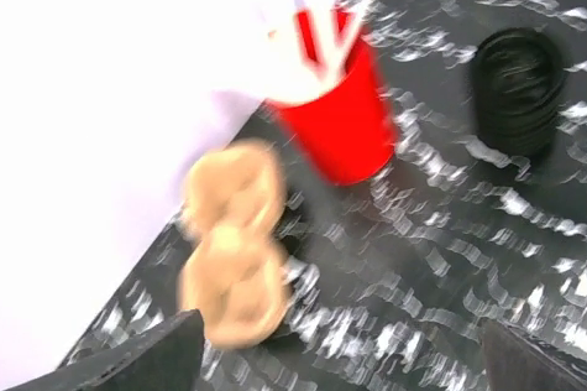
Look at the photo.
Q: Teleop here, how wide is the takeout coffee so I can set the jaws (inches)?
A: about 3.1 inches
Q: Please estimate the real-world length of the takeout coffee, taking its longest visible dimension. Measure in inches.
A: about 4.5 inches
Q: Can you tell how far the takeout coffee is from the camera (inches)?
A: about 17.8 inches
